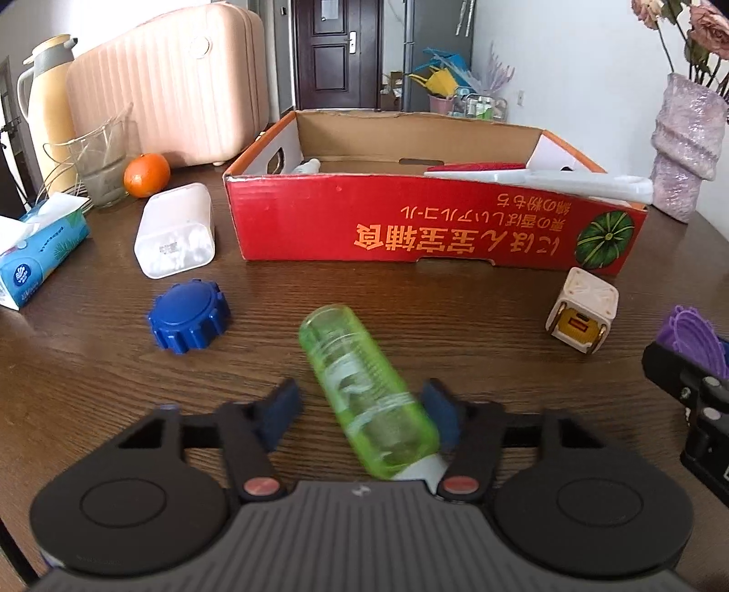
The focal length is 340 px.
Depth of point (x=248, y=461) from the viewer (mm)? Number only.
67

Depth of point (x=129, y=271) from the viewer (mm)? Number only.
244

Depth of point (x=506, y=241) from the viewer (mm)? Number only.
227

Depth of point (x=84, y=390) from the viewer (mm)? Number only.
157

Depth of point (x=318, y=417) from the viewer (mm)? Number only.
158

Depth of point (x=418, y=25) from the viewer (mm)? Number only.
2036

